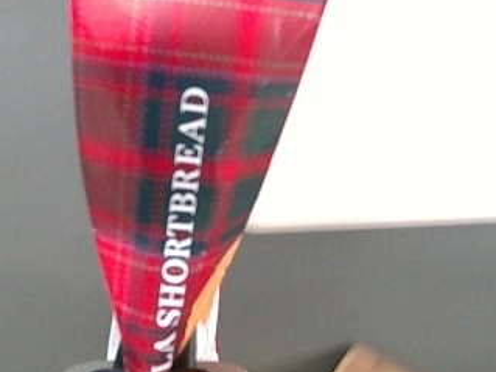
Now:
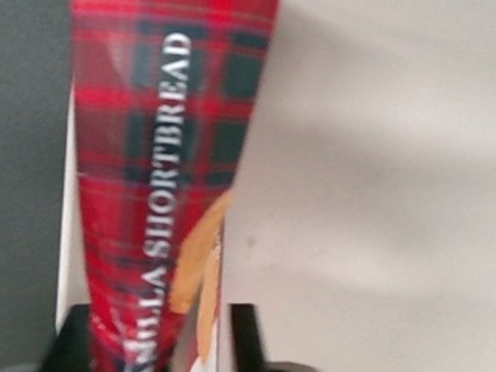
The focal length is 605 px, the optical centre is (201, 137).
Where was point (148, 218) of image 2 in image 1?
moved
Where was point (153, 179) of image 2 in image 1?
moved
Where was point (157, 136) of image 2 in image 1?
moved
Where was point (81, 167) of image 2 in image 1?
moved
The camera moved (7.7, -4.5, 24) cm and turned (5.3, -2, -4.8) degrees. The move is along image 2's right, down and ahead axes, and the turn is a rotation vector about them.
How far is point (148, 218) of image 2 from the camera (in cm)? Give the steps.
Same point in image 1: it moved, so can't triangulate
Depth ≈ 10.7 cm
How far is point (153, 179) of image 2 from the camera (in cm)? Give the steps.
Same point in image 1: it moved, so can't triangulate
Depth ≈ 10.4 cm
